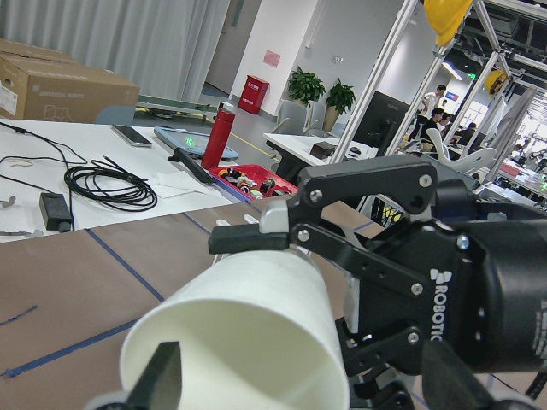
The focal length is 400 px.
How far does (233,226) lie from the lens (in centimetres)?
19.1

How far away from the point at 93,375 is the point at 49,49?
3531 mm

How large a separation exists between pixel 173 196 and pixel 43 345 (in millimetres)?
693

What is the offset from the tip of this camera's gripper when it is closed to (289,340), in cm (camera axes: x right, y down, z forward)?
(-0.7, -0.6, -0.6)

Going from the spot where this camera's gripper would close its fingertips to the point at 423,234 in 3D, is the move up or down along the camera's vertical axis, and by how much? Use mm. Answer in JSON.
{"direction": "up", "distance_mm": 45}

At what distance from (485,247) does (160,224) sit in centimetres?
75.2

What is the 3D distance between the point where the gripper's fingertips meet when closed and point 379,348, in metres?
0.048

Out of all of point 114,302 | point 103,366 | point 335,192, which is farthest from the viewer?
point 114,302

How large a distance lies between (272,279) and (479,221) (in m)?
0.114

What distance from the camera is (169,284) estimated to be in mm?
683

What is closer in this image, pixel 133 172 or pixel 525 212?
pixel 525 212

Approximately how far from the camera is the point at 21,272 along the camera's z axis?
57.8cm

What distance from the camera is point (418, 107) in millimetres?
1878

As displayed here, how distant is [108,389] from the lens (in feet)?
1.550

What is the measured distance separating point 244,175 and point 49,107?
6.429ft

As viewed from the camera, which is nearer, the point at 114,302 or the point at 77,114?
the point at 114,302

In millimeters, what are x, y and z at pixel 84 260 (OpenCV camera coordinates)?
(-315, 89, 652)

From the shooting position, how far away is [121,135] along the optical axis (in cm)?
140.4

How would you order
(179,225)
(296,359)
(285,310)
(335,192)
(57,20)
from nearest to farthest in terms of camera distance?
1. (285,310)
2. (296,359)
3. (335,192)
4. (179,225)
5. (57,20)

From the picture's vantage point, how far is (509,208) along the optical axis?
23.4 cm

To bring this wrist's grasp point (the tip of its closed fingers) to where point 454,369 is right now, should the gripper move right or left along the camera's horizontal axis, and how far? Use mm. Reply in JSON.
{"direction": "right", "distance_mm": 43}

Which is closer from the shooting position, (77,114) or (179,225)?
(179,225)

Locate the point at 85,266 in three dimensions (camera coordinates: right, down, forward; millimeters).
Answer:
(-307, 98, 642)

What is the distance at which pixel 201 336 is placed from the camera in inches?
6.29

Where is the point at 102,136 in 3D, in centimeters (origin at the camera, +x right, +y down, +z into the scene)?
(-58.8, -24.0, 135.0)

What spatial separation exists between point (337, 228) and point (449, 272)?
0.184 feet

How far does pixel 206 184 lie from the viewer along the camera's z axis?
1303 mm
